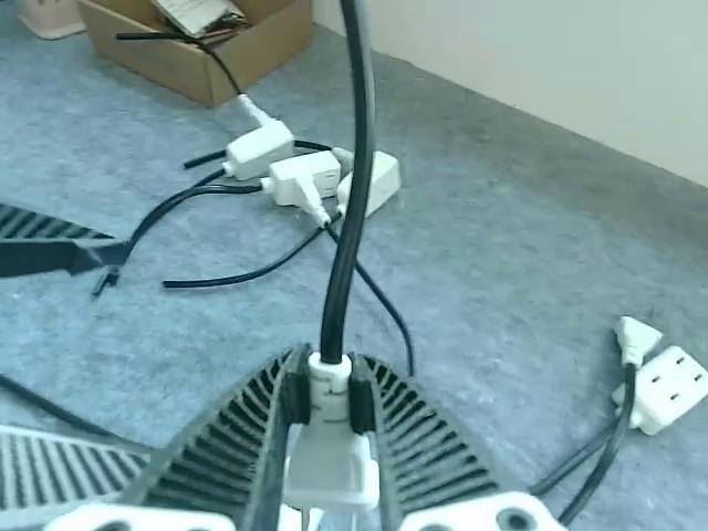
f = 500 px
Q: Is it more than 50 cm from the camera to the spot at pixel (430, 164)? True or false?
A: False.
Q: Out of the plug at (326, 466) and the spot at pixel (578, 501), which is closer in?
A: The plug at (326, 466).
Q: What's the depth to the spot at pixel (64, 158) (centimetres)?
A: 37.6 cm.
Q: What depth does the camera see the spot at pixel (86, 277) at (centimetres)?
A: 31.1 cm.
